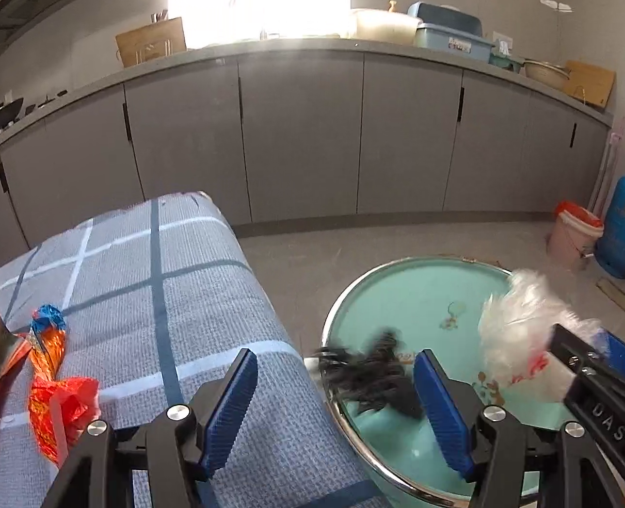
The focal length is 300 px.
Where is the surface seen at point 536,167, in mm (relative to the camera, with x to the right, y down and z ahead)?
(1125, -476, 1166)

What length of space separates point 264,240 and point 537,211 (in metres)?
1.47

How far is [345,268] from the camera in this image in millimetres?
1090

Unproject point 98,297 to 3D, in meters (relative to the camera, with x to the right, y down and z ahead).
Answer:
(-0.196, 0.034, 0.220)

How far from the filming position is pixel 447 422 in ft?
0.24

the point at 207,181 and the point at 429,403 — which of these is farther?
the point at 207,181

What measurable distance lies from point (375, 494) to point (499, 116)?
1403 millimetres

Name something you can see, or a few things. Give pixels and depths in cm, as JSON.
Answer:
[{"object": "black scrap", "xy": [373, 373], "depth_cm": 15.3}]

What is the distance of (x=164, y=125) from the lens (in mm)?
913

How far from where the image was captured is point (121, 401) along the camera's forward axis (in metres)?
0.14

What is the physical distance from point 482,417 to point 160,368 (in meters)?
0.18

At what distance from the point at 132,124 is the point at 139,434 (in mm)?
1156

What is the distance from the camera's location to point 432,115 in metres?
1.01

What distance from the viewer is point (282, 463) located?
0.12m

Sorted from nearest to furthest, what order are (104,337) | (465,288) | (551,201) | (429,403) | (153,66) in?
(429,403) → (104,337) → (465,288) → (153,66) → (551,201)

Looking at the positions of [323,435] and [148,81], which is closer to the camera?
[323,435]

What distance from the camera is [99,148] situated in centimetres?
89.5

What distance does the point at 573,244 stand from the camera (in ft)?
3.09
